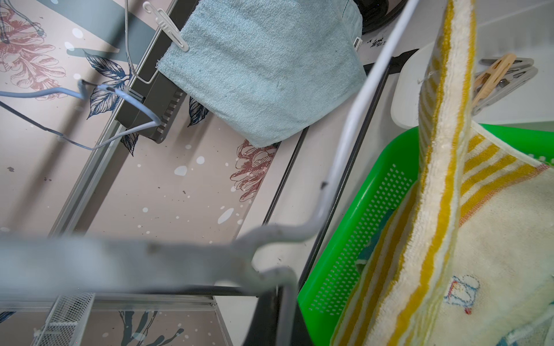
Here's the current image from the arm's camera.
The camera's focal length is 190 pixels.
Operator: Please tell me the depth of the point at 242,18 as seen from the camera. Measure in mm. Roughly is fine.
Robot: 323 mm
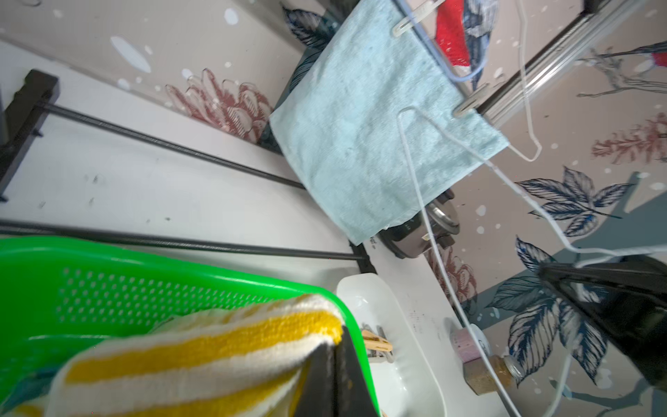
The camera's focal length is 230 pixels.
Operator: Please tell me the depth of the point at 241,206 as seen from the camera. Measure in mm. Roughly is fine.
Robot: 450 mm
